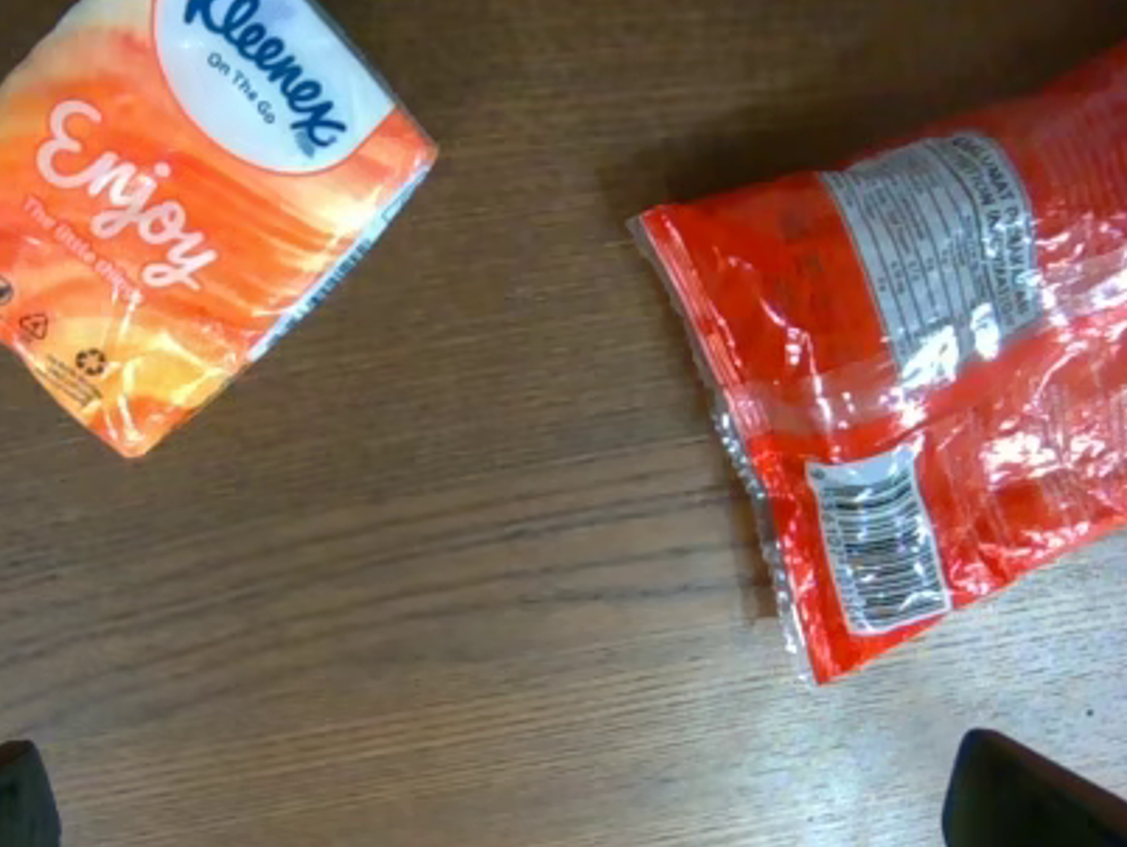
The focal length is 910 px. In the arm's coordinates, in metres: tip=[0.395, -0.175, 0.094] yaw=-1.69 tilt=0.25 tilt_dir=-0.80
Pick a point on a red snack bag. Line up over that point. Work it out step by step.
Red snack bag: at (1038, 321)
Spot straight below the gripper: (425, 500)
Error right in the picture ≈ 0.115 m
Error up in the picture ≈ 0.040 m
Picture right, in the arm's axes = (cos(yaw), sin(yaw)) = (cos(-1.69), sin(-1.69)) = (-0.119, -0.993)
Picture up, in the arm's axes = (-sin(yaw), cos(yaw)) = (0.993, -0.119)
Move = error right · picture right + error up · picture up = 0.115 · (-0.119, -0.993) + 0.040 · (0.993, -0.119) = (0.026, -0.119) m
Target = tip + move = (0.395, -0.175) + (0.026, -0.119) = (0.421, -0.294) m
Distance to move = √(0.026² + (-0.119)²) = 0.122 m
Lined up already (within 0.02 m)? 0.122 ≥ 0.02, so no
